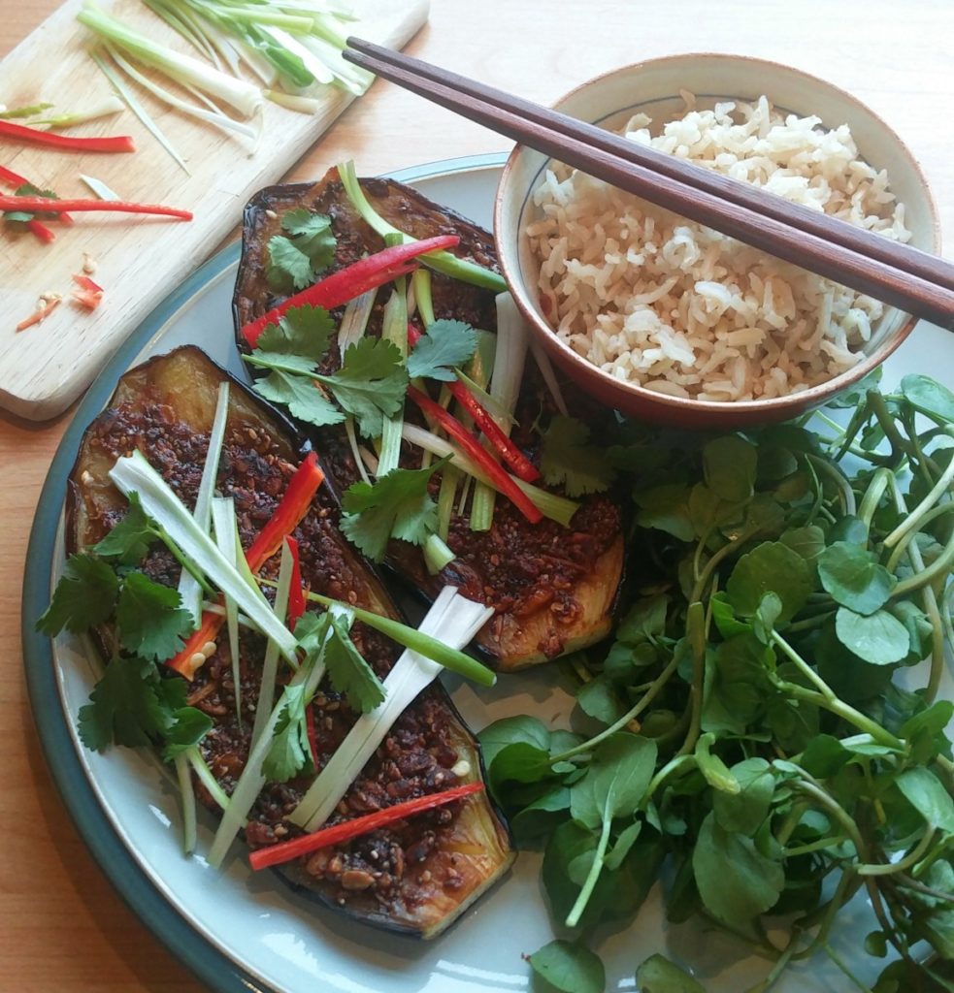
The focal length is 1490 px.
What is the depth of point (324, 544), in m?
0.412
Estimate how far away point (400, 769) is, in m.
0.390
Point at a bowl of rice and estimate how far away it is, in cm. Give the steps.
Pixel: (692, 275)
Opposite edges: (515, 299), (924, 182)
Span in the image = √((924 - 515)² + (299 - 182)²) = 425 px
True span ≈ 11.6 cm
Distance = focal length × true span / span in the image = 1490 × 11.6 / 425 = 40.7 cm
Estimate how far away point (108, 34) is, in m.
0.525
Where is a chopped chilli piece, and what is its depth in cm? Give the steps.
Pixel: (358, 826)
Opposite edges: (250, 864), (483, 784)
Span in the image = √((483 - 250)² + (864 - 784)²) = 246 px
True span ≈ 6.3 cm
Distance = focal length × true span / span in the image = 1490 × 6.3 / 246 = 38.2 cm
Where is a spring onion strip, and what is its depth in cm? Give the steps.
Pixel: (256, 763)
Opposite edges: (209, 863), (322, 645)
Span in the image = √((322 - 209)² + (863 - 645)²) = 246 px
True span ≈ 6.3 cm
Distance = focal length × true span / span in the image = 1490 × 6.3 / 246 = 38.2 cm
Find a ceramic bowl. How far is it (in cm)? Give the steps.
Pixel: (661, 109)
Opposite edges: (509, 284), (903, 144)
Span in the image = √((903 - 509)² + (284 - 144)²) = 418 px
True span ≈ 11.7 cm
Distance = focal length × true span / span in the image = 1490 × 11.7 / 418 = 41.7 cm
